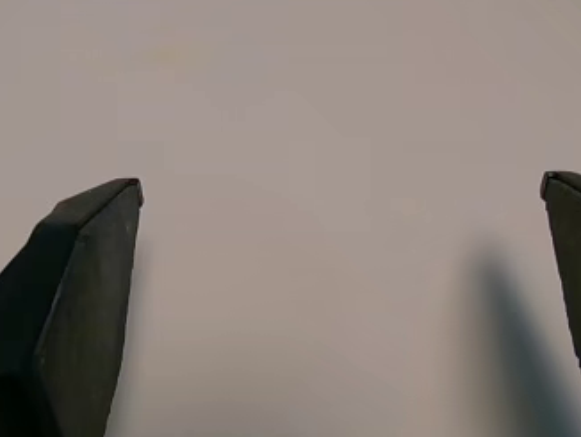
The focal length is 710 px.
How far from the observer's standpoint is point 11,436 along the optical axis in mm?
79

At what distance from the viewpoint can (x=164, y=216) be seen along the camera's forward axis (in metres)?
0.17

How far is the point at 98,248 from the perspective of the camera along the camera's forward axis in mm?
99

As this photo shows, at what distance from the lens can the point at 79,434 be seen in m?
0.09

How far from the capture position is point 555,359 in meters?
0.16

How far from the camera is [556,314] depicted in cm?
16.2

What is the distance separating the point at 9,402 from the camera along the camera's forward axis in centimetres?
7.6

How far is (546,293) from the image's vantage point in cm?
16.5
